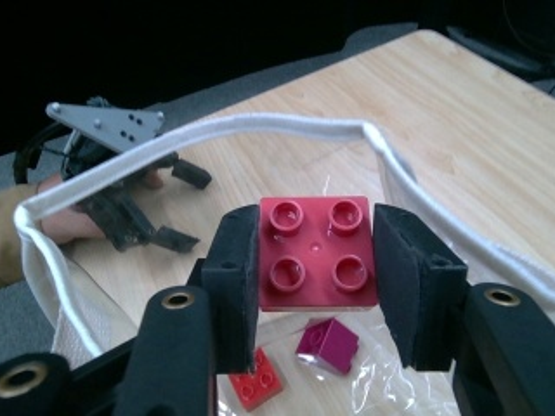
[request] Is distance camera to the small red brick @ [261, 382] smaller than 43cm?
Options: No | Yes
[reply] Yes
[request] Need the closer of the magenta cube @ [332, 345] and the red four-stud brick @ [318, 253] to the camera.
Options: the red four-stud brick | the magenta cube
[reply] the red four-stud brick
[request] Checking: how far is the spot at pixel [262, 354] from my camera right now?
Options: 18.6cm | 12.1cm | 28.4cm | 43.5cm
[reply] 28.4cm
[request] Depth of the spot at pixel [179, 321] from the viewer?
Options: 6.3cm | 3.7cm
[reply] 6.3cm
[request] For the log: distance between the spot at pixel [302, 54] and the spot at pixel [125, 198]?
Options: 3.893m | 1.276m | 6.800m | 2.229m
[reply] 1.276m
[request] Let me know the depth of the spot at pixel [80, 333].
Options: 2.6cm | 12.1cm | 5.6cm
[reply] 12.1cm
